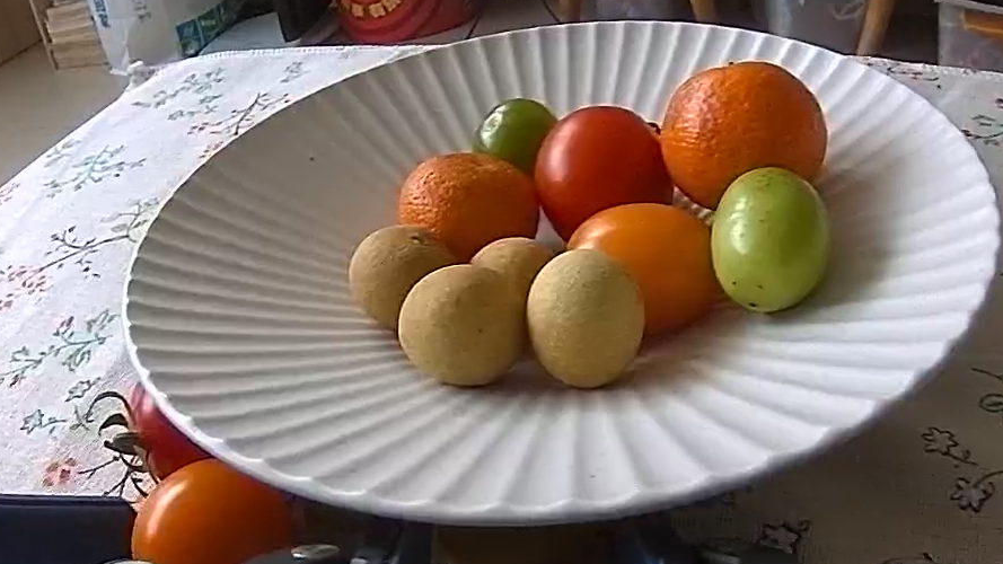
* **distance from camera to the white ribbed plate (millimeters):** 180
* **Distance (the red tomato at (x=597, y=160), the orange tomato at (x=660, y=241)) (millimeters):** 35
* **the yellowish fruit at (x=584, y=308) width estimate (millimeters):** 24
